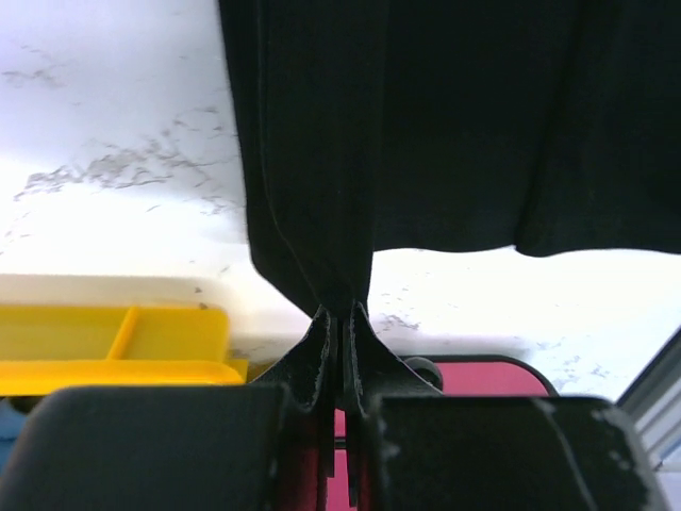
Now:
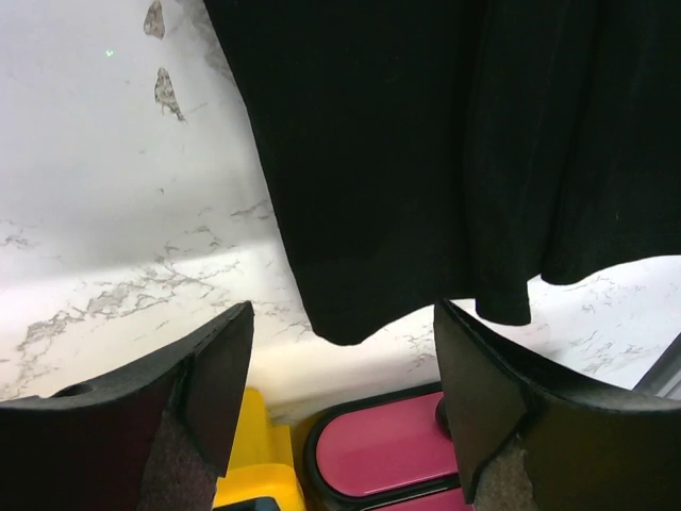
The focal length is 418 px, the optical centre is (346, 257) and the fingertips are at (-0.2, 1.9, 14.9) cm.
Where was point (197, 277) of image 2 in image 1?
[196, 162]
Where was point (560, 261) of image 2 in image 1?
[533, 230]
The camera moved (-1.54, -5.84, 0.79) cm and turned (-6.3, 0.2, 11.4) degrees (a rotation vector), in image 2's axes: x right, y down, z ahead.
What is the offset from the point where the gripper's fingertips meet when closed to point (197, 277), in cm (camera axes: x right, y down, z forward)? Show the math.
In image 1: (196, 162)
Lens distortion: small
Without the rotation = (196, 162) rotated by (6.3, -0.2, -11.4) degrees = (169, 145)
Disparity in y = 145 - 277 = -132 px
Pixels from centre = 145 - 257 = -112 px
Depth = (focal length × move down - pixels from centre × move ahead) / disparity = (418 × (-5.84) - (-112) × 0.79) / (-132) = (-2441.12 - (-88.48)) / (-132) = -2352.64 / (-132) = 17.8 cm
Right of the camera = (x - centre x) × depth / focal length = (197 - 346) × 17.8 / 418 = -6.3 cm
Down from the camera = (y - centre y) × depth / focal length = (277 - 257) × 17.8 / 418 = 0.9 cm
Offset = (right, down, depth) - fingertips = (-6.3, 0.9, 17.8) - (-0.2, 1.9, 14.9) = (-6.1, -1.0, 2.9) cm
Between the fingers? no
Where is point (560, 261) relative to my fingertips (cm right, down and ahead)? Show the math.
In image 1: (533, 230)
Lens distortion: small
Without the rotation = (533, 230) rotated by (6.3, -0.2, -11.4) degrees = (521, 147)
Disparity in y = 147 - 261 = -114 px
Pixels from centre = 147 - 257 = -110 px
Depth = (focal length × move down - pixels from centre × move ahead) / disparity = (418 × (-5.84) - (-110) × 0.79) / (-114) = (-2441.12 - (-86.9)) / (-114) = -2354.22 / (-114) = 20.7 cm
Right of the camera = (x - centre x) × depth / focal length = (560 - 346) × 20.7 / 418 = 10.6 cm
Down from the camera = (y - centre y) × depth / focal length = (261 - 257) × 20.7 / 418 = 0.2 cm
Offset = (right, down, depth) - fingertips = (10.6, 0.2, 20.7) - (-0.2, 1.9, 14.9) = (10.8, -1.7, 5.8) cm
Between the fingers? no
